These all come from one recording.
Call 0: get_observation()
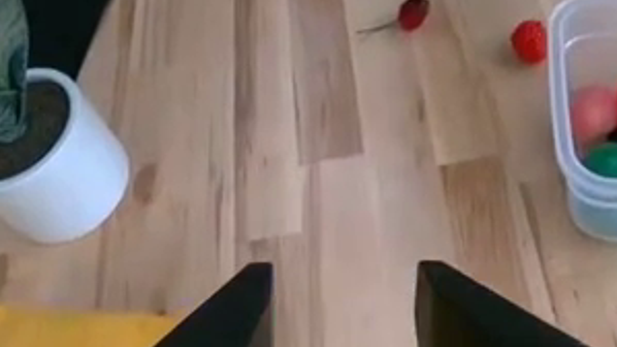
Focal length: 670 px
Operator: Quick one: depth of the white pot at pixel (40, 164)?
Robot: about 0.393 m
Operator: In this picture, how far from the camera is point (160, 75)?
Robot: about 0.519 m
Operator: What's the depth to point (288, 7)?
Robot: about 0.528 m
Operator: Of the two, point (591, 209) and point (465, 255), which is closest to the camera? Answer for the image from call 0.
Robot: point (591, 209)
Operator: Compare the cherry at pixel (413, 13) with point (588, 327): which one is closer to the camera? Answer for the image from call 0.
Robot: point (588, 327)
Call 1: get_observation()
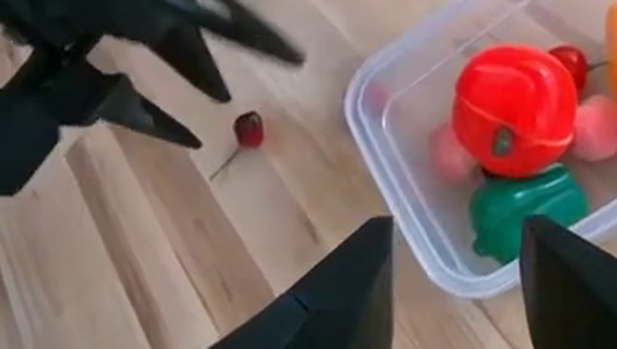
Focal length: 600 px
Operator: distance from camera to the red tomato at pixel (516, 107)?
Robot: about 0.247 m
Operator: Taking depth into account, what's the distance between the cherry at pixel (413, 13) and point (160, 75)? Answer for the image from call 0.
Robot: about 0.198 m
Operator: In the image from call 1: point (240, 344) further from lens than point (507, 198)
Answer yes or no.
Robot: no
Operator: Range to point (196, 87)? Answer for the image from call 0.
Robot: about 0.504 m
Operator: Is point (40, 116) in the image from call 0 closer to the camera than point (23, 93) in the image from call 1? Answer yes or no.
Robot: no
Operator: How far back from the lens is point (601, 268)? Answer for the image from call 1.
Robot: about 0.077 m
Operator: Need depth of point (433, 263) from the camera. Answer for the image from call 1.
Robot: about 0.233 m
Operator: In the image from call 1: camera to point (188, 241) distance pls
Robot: about 0.416 m
